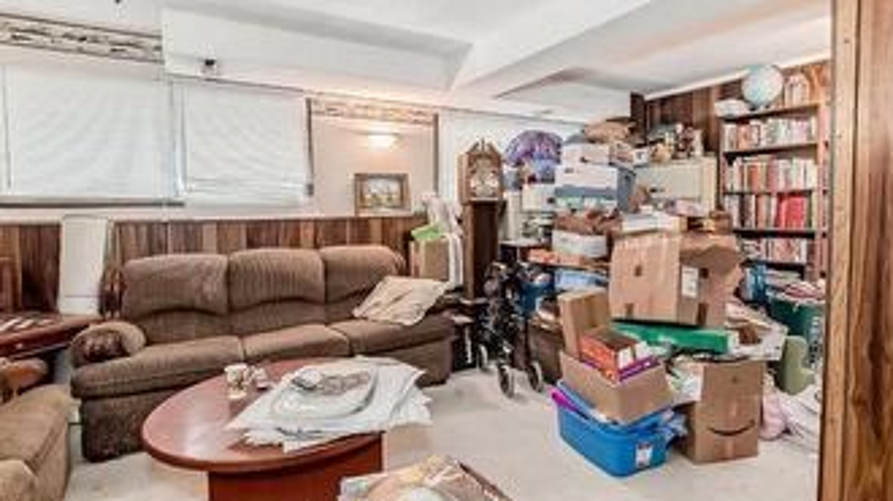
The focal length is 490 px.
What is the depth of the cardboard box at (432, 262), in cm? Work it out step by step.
Edge pixels: (435, 238), (435, 280)
True size ≈ 32.8 cm
Size in pixels = 280 - 238 = 42 px
Distance = focal length · true size / size in pixels = 490 · 32.8 / 42 = 382.7 cm
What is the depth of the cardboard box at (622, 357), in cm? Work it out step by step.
Edge pixels: (585, 333), (650, 367)
True size ≈ 34.1 cm
Size in pixels = √((650 - 585)² + (367 - 333)²) = 73 px
Distance = focal length · true size / size in pixels = 490 · 34.1 / 73 = 228.9 cm
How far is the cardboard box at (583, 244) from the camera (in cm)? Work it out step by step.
Edge pixels: (551, 242), (607, 248)
True size ≈ 35.8 cm
Size in pixels = √((607 - 551)² + (248 - 242)²) = 56 px
Distance = focal length · true size / size in pixels = 490 · 35.8 / 56 = 313.2 cm
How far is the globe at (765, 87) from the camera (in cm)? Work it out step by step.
Edge pixels: (762, 65), (762, 109)
True size ≈ 31.5 cm
Size in pixels = 109 - 65 = 44 px
Distance = focal length · true size / size in pixels = 490 · 31.5 / 44 = 350.8 cm
